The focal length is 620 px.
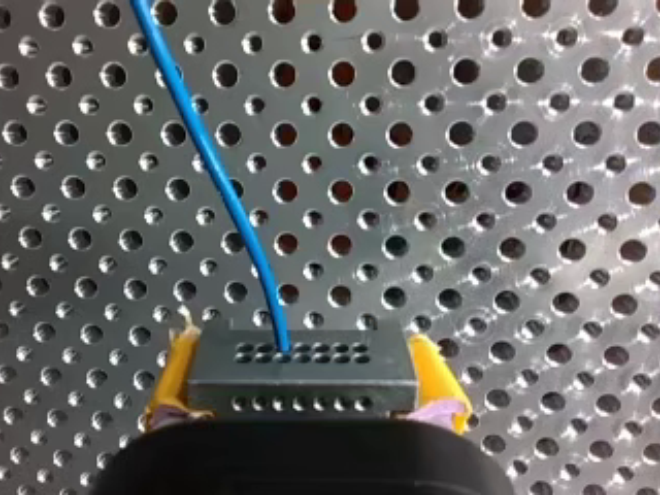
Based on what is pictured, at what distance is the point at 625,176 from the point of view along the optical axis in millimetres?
216

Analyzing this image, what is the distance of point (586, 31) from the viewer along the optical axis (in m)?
0.204

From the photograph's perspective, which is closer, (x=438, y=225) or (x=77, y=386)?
(x=438, y=225)

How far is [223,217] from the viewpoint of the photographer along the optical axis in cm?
22.9

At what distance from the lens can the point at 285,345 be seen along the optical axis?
11.9 cm

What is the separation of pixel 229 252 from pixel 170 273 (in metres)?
0.025

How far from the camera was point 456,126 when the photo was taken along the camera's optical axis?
0.713 ft

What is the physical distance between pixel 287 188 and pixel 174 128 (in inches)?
1.85

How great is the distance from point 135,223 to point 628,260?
179mm

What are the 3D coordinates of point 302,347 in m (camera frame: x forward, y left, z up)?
(0.121, 0.005, -0.020)

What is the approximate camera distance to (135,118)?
0.724 feet

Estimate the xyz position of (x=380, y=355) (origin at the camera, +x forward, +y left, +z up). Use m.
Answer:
(0.119, -0.010, -0.021)

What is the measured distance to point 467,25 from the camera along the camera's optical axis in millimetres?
206

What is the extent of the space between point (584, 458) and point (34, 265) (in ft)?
0.751

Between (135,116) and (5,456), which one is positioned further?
(5,456)

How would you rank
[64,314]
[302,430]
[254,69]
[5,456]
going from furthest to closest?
[5,456]
[64,314]
[254,69]
[302,430]

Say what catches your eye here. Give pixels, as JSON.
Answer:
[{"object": "grey connector", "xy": [302, 366]}]

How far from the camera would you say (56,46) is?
8.48 inches
